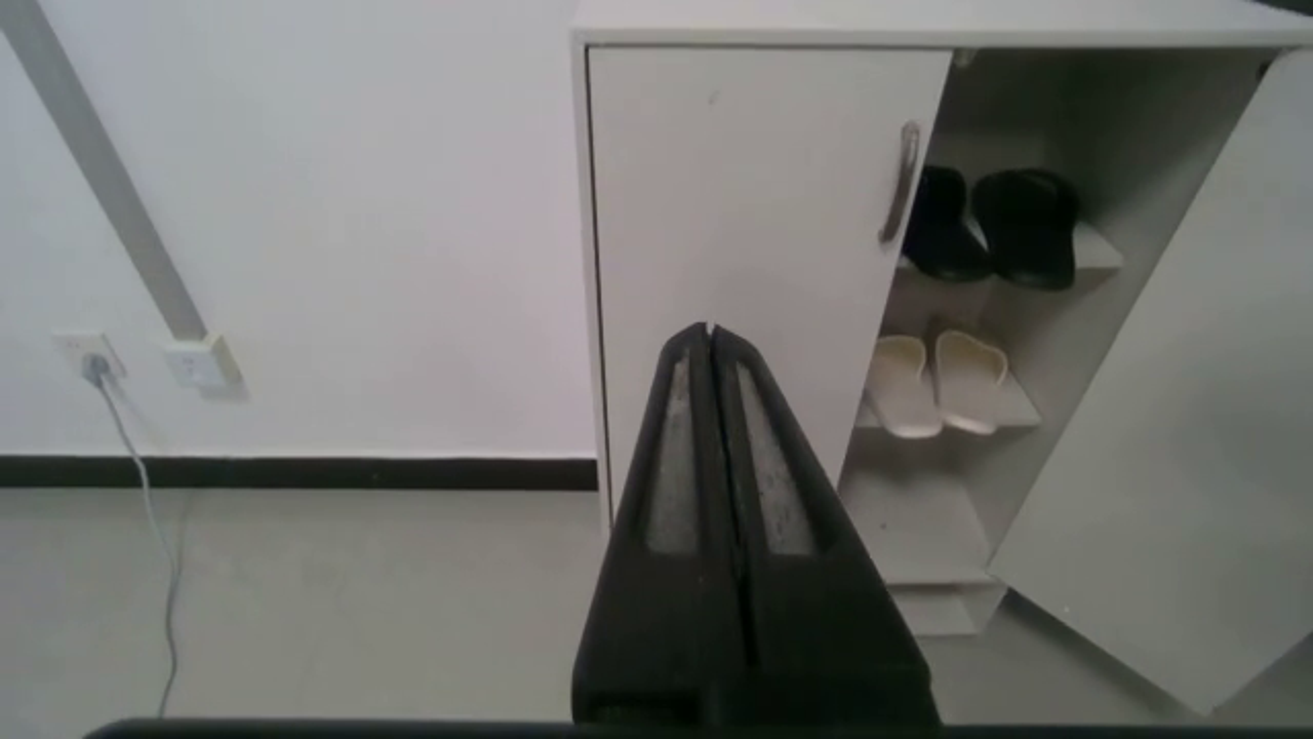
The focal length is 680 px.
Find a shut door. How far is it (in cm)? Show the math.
Position in the image: (749, 226)
Edges: (593, 285), (891, 285)
Size in the image = 891 - 593 = 298 px
Real size ~ 26.0 cm
Depth = focal length * real size / size in the image = 680 * 26.0 / 298 = 59.3 cm
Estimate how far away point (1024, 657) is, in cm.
100.1
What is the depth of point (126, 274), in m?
0.915
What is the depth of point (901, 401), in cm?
81.7
